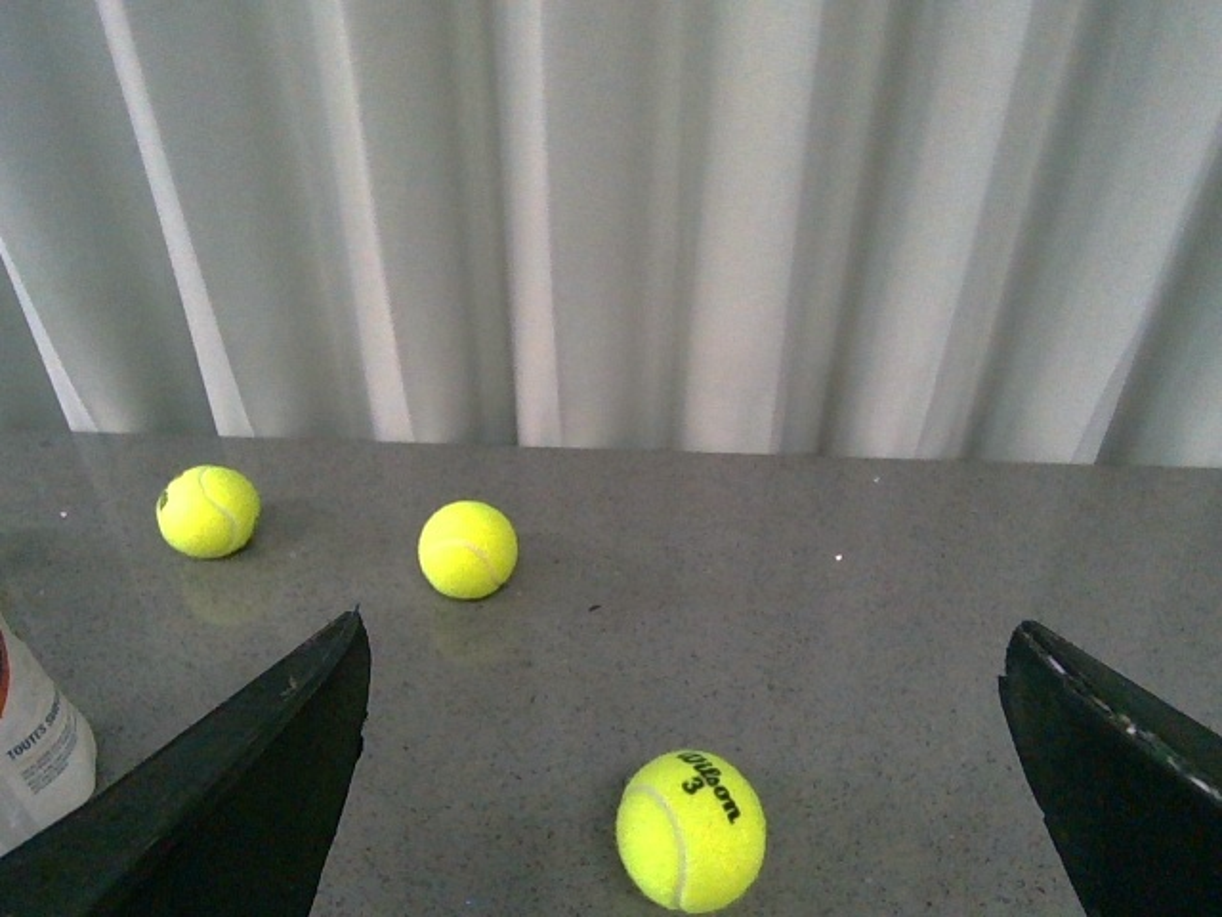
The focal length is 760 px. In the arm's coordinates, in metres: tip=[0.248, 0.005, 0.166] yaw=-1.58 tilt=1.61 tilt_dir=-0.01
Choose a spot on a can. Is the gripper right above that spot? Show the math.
Can: at (41, 755)
Going straight down, the gripper lands: below the picture
Error right in the picture ~ -0.273 m
Error up in the picture ~ 0.162 m
Picture right, in the arm's axes = (cos(yaw), sin(yaw)) = (cos(-1.58), sin(-1.58)) = (-0.009, -1.000)
Picture up, in the arm's axes = (-sin(yaw), cos(yaw)) = (1.000, -0.009)
Move = error right * picture right + error up * picture up = -0.273 * (-0.009, -1.000) + 0.162 * (1.000, -0.009) = (0.164, 0.272) m
Target = tip + move = (0.248, 0.005) + (0.164, 0.272) = (0.412, 0.277) m
Length of the move = sqrt(0.164**2 + 0.272**2) = 0.318 m
Lined up (within 0.02 m)? 0.318 >= 0.02, so no
